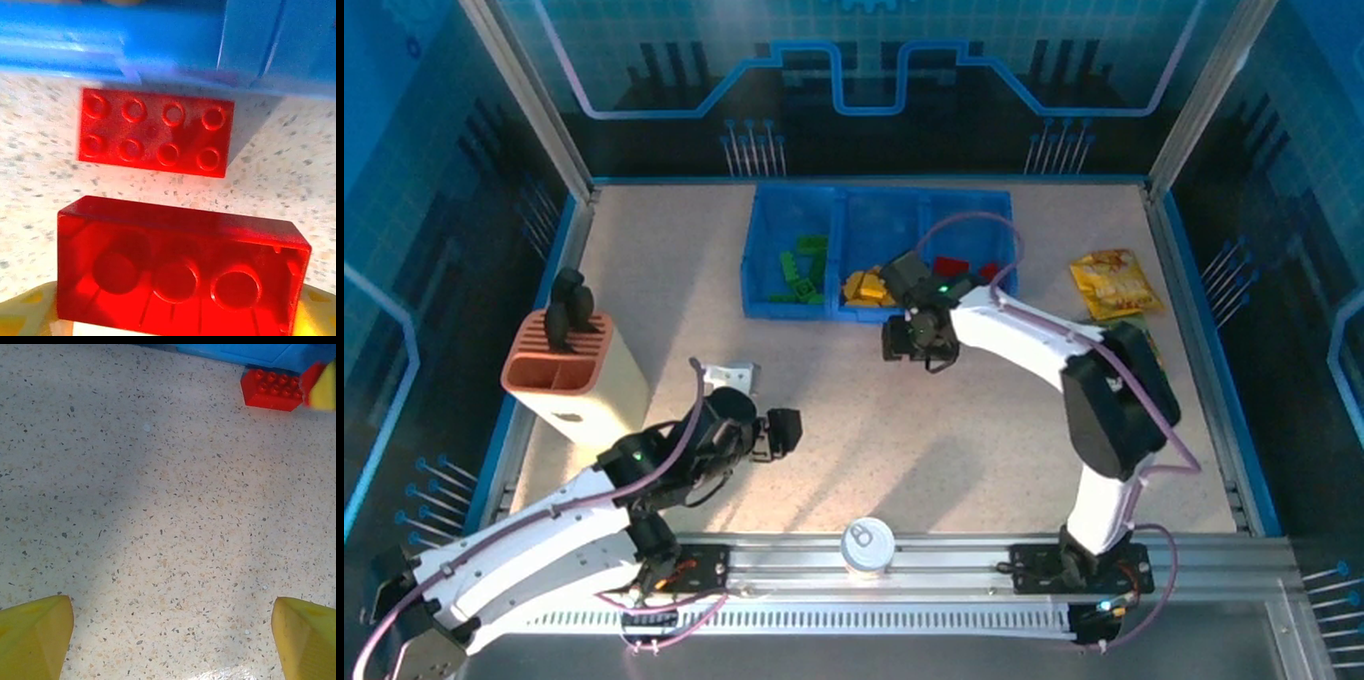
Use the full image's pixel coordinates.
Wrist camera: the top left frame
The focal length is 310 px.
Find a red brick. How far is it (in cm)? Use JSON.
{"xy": [178, 272], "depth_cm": 7.7}
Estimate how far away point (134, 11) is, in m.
0.085
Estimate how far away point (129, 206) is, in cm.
9.0
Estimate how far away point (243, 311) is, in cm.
7.9
